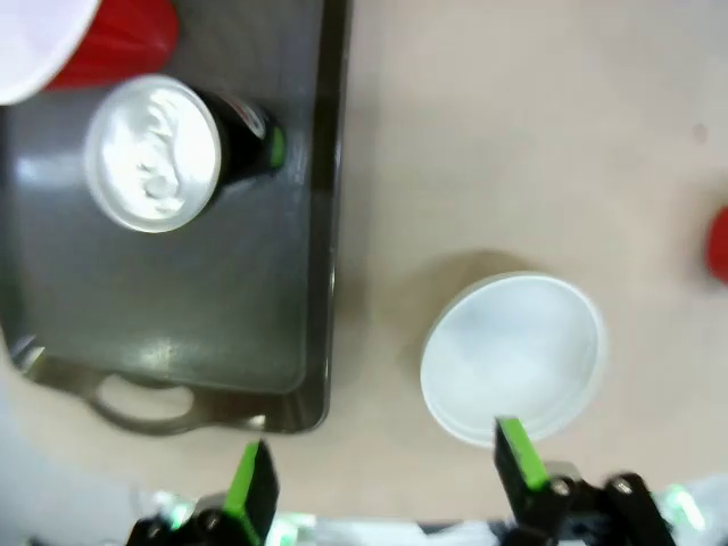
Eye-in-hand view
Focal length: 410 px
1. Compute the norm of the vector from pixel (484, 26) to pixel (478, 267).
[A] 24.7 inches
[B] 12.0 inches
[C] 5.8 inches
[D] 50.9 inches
[C] 5.8 inches
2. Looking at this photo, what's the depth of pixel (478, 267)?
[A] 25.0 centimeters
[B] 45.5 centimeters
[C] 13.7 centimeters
[A] 25.0 centimeters
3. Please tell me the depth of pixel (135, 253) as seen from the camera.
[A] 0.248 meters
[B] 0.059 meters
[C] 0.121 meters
[A] 0.248 meters
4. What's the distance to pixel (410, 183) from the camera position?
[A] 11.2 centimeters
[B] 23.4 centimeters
[B] 23.4 centimeters
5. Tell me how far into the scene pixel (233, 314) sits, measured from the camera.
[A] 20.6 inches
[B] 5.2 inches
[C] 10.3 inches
[C] 10.3 inches
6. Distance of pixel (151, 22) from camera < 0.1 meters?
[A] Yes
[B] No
[B] No
